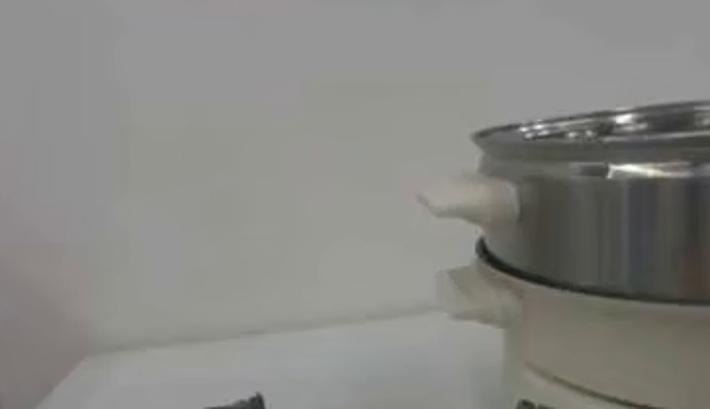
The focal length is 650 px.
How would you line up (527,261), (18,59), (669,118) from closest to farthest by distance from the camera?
(527,261), (669,118), (18,59)

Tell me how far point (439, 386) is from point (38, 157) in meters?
0.485

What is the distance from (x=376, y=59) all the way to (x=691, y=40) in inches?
13.51

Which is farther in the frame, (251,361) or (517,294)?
(251,361)

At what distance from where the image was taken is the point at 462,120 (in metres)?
0.709

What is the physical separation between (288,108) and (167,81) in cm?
12.9

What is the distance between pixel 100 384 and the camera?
647mm

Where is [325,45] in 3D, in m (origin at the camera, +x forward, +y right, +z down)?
(0.688, -0.030, -0.163)

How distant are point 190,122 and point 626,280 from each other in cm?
51.7

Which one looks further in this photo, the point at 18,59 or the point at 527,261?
the point at 18,59

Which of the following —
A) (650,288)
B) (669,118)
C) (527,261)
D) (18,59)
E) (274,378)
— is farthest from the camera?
(18,59)

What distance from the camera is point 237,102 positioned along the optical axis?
2.284ft

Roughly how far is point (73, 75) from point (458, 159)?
417mm

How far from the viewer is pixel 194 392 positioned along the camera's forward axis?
0.596m

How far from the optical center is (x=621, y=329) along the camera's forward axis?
0.306 meters

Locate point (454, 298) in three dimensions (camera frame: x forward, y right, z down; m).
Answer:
(0.384, 0.060, 0.057)

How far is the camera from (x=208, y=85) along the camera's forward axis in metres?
0.692

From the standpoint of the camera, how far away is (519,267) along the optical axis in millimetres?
351

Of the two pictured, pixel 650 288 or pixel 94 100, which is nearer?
pixel 650 288

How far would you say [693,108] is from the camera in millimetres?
495

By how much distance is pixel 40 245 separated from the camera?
28.24 inches

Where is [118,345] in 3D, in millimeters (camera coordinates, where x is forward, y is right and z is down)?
(730, -271, 162)

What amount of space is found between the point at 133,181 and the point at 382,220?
27.4cm
